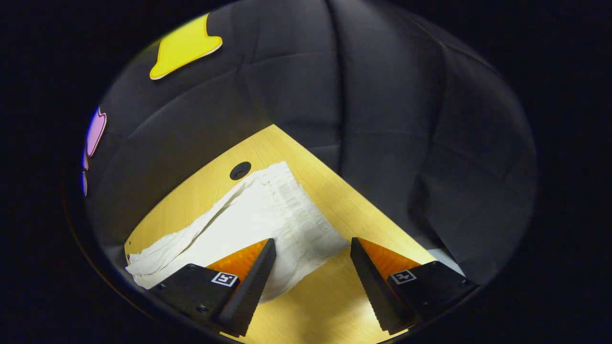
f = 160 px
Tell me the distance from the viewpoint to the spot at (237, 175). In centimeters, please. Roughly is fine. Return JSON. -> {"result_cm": 31}
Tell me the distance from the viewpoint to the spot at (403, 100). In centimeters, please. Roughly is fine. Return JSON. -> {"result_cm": 27}
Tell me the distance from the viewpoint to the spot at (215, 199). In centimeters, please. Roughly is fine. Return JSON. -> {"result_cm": 27}
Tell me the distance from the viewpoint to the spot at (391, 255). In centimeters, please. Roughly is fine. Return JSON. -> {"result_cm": 9}
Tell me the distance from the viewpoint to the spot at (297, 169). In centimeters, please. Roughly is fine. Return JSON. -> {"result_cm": 26}
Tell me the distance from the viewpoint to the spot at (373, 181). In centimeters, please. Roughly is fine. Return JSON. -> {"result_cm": 50}
